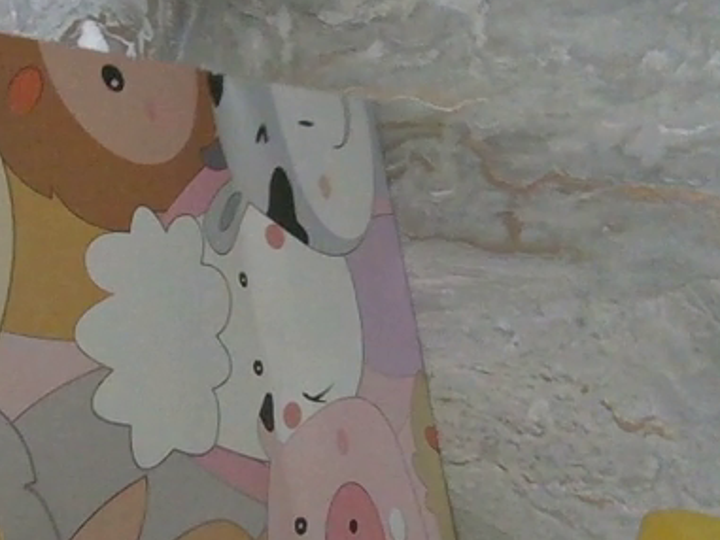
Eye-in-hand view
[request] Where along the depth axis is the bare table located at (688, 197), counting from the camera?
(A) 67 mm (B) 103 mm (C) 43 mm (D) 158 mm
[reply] D
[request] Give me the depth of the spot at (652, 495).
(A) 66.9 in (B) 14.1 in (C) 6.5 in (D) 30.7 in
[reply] C
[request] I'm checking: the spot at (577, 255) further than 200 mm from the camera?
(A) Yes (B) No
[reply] B
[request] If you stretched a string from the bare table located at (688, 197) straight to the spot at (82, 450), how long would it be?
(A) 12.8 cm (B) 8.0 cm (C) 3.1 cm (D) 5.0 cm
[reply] A
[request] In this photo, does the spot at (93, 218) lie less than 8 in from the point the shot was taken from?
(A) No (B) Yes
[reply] B
